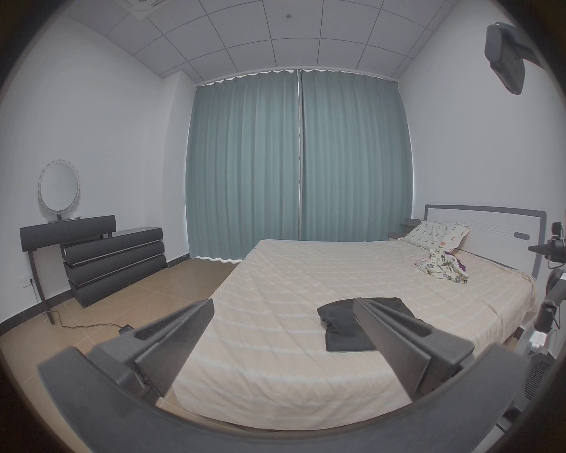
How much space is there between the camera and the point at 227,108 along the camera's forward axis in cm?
182.8

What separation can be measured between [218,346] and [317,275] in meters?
0.589

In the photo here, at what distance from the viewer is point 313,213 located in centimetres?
192.3

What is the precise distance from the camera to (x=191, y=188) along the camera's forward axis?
2009mm

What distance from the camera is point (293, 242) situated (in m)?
1.542

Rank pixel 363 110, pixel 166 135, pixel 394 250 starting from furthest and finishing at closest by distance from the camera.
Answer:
pixel 363 110
pixel 166 135
pixel 394 250

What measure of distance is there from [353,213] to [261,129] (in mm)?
1657

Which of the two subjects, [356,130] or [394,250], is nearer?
[394,250]

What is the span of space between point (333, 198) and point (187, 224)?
212.2 cm

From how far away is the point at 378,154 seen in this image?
1739 mm

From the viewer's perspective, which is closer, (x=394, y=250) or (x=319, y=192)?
(x=394, y=250)

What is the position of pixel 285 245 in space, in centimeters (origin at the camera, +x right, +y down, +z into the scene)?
(2.8, 17.8, 145.5)

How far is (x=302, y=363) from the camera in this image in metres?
0.288

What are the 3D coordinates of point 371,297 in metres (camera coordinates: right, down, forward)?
(0.375, 0.297, 0.555)

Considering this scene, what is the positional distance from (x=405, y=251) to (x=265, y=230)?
5.255 ft

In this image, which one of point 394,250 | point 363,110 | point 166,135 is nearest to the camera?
point 394,250

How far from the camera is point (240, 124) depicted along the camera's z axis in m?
1.850

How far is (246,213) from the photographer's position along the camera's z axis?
2.005 m

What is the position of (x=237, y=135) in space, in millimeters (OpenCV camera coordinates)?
(-617, -1254, 1875)

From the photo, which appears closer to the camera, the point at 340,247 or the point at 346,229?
the point at 340,247

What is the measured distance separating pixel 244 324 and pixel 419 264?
103.9 centimetres

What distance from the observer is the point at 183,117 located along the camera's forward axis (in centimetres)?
171.6

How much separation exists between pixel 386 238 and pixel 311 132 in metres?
1.778
